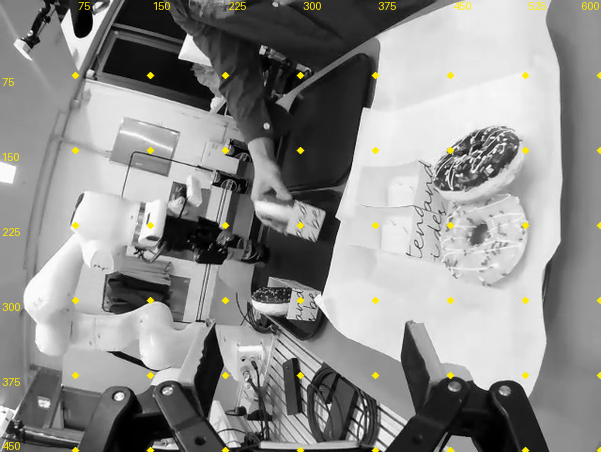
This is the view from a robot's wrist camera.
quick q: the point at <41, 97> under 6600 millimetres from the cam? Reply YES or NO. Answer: YES
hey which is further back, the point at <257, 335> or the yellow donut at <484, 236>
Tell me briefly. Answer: That's the point at <257, 335>.
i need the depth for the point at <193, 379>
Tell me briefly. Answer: Maybe 103 millimetres.
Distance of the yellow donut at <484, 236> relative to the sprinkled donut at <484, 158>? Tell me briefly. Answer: Around 72 millimetres.
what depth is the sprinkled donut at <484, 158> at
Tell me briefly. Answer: The camera is 259 millimetres from the sprinkled donut at <484, 158>.
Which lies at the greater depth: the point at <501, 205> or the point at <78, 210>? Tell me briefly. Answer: The point at <78, 210> is further.
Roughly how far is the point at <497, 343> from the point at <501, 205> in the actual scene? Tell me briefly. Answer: It comes to 125 millimetres.
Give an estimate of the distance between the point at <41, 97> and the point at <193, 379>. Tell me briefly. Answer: I'd say 4050 millimetres.
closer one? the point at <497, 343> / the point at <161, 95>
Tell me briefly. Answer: Closer: the point at <497, 343>
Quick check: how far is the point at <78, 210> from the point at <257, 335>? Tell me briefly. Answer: Best guess: 719 millimetres.
